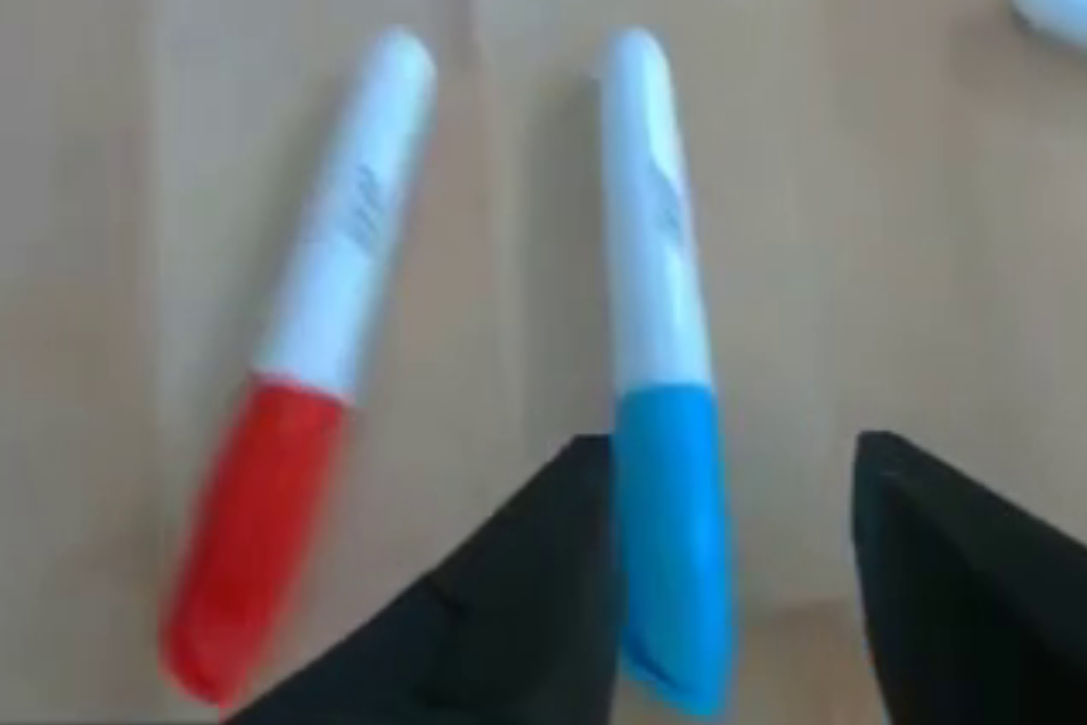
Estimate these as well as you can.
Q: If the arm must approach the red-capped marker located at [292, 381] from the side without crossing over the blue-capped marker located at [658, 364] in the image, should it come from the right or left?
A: left
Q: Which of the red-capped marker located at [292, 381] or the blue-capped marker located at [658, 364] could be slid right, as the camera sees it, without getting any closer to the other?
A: the blue-capped marker
